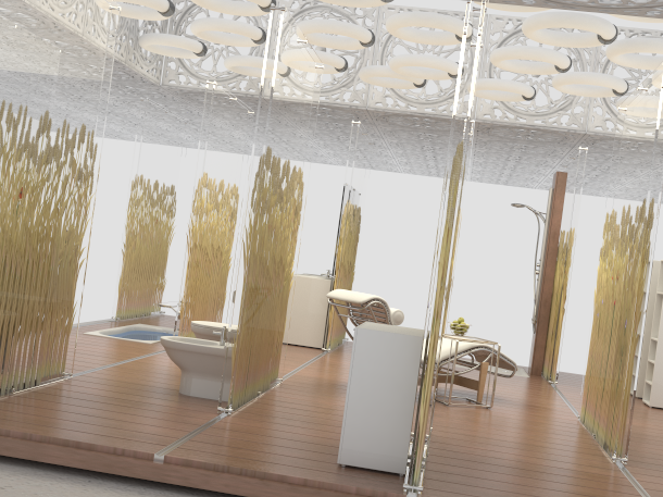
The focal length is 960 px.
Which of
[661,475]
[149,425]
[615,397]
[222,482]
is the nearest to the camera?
[222,482]

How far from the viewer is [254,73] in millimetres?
11020

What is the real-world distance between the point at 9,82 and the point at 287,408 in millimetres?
2836

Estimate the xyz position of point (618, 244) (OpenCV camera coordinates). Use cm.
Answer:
(209, -3, 704)

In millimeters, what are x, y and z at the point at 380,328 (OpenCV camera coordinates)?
(264, 429, 5143)

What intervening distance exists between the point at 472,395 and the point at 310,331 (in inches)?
110

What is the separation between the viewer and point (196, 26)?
29.4ft

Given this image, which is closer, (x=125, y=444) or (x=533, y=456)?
(x=125, y=444)

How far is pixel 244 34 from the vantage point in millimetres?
8926

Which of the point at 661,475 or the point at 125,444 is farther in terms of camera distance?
the point at 661,475

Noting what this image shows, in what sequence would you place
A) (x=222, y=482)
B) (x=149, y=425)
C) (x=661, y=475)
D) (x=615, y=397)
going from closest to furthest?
(x=222, y=482)
(x=149, y=425)
(x=661, y=475)
(x=615, y=397)

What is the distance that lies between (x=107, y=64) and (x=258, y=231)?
1619 millimetres

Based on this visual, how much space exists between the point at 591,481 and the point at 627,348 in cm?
104

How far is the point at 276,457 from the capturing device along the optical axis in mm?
5035

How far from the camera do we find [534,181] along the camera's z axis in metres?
16.6

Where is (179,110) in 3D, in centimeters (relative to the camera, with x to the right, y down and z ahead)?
(-211, -192, 1337)

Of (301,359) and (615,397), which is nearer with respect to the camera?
(615,397)

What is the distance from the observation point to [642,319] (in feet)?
20.2

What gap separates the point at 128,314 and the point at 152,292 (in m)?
0.84

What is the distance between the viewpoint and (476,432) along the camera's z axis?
6.67 metres

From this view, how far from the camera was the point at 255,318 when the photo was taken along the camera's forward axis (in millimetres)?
6436

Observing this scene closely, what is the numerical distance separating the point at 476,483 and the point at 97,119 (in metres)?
3.49

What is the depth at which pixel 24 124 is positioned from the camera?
5485mm
